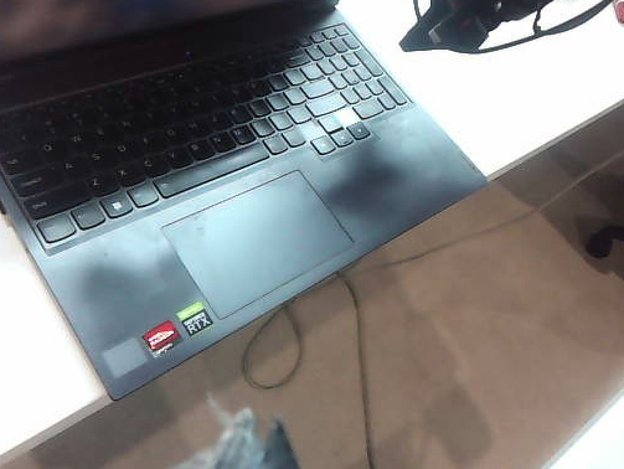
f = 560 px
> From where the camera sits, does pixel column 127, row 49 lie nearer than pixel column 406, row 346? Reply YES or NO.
YES
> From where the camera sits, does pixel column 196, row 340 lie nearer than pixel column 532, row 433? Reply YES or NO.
YES
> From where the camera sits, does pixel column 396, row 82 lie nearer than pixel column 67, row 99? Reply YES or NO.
NO
